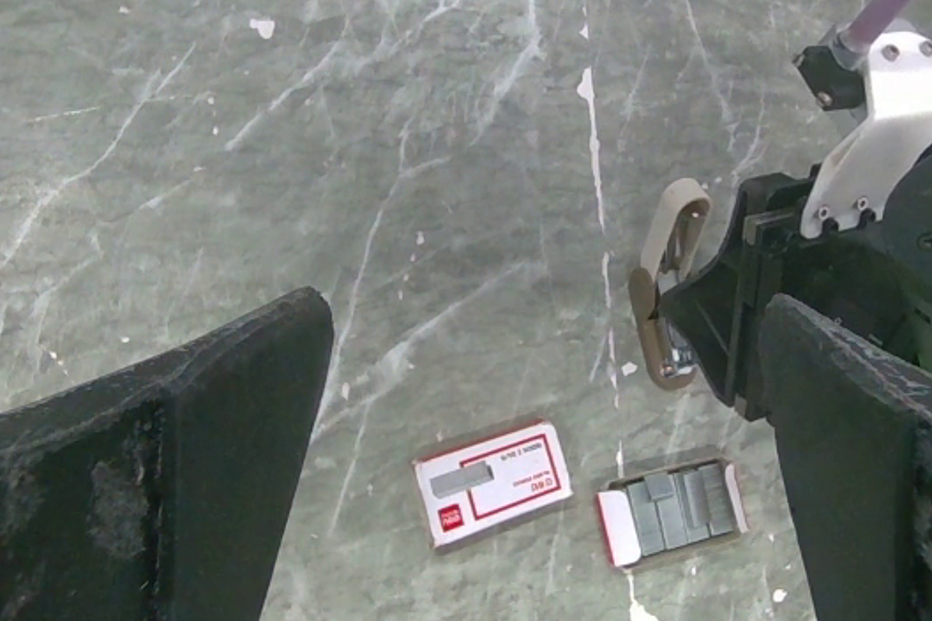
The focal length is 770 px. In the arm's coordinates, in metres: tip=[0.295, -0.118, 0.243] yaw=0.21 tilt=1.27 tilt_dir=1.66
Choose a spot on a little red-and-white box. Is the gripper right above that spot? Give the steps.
Little red-and-white box: pixel (500, 477)
Going straight down, the gripper lands at: (379, 420)
Gap right in the picture ≈ 0.055 m
Gap up in the picture ≈ -0.024 m
Picture right, in the arm's axes = (cos(yaw), sin(yaw)) = (cos(0.21), sin(0.21)) = (0.978, 0.208)
Picture up, in the arm's axes = (-sin(yaw), cos(yaw)) = (-0.208, 0.978)
Move = gap right · picture right + gap up · picture up = 0.055 · (0.978, 0.208) + (-0.024) · (-0.208, 0.978) = (0.059, -0.012) m
New position = tip + move = (0.295, -0.118) + (0.059, -0.012) = (0.354, -0.130) m
Distance to move = √(0.059² + (-0.012)²) = 0.060 m
Lined up (within 0.02 m)? 0.060 ≥ 0.02, so no
